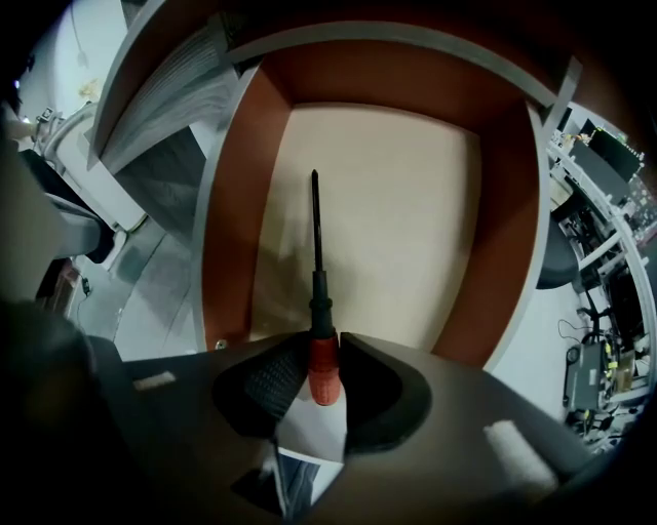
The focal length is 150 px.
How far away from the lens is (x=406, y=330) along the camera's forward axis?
0.095 meters

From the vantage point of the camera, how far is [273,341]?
0.080m

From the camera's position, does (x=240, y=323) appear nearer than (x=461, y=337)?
No

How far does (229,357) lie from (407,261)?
0.109 m

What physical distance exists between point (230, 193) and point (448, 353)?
0.189 m

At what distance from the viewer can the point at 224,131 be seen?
0.078m

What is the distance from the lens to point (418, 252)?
9.1 centimetres

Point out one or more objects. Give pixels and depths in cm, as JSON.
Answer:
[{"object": "open drawer", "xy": [231, 205], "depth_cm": 9.8}, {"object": "screwdriver", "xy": [315, 246], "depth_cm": 11.0}]

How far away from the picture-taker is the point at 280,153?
10.7 centimetres

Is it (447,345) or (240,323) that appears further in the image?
(240,323)

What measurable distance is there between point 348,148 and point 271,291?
0.120 meters

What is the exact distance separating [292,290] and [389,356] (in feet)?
0.251

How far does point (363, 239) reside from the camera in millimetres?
97

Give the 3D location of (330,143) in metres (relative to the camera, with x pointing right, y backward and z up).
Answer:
(0.002, -0.097, 0.083)

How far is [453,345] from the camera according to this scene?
0.265ft

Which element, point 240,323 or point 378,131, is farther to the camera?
point 240,323

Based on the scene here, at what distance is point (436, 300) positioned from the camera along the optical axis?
0.297ft

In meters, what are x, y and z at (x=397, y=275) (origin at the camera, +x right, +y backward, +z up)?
(0.045, -0.094, -0.011)
